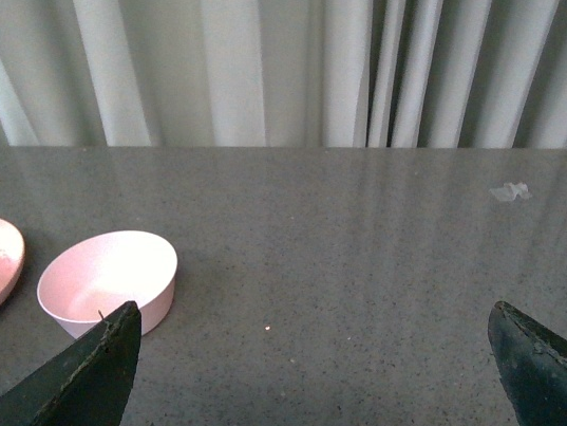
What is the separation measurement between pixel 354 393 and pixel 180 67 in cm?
53.9

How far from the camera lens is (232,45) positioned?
607 mm

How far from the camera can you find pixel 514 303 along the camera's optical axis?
0.396m

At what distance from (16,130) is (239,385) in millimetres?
623

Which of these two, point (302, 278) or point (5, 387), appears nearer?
point (5, 387)

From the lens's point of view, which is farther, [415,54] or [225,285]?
[415,54]

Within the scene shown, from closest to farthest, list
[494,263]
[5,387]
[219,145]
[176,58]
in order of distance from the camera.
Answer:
[5,387], [494,263], [176,58], [219,145]

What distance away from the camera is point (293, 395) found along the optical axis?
31.4cm

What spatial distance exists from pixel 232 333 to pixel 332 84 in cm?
42.1

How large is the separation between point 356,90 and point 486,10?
0.194 m

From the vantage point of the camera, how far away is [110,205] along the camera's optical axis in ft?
1.783

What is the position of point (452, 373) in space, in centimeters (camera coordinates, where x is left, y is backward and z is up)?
(-13.4, -33.1, -12.8)

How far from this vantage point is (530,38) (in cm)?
57.8

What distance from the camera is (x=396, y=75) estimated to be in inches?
24.95

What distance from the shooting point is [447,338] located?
360mm

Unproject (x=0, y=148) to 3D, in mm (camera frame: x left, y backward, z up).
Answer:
(474, -696, 108)

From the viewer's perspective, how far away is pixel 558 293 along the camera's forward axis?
40.8 centimetres

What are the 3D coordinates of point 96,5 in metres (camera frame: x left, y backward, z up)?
(0.256, -0.574, 0.284)

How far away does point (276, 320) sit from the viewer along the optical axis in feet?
1.236

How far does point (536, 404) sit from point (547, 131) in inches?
28.14

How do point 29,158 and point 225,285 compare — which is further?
point 29,158

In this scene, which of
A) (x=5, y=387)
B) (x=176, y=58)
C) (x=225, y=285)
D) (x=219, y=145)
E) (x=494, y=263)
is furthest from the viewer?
(x=219, y=145)

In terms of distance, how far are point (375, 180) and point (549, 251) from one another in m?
0.233
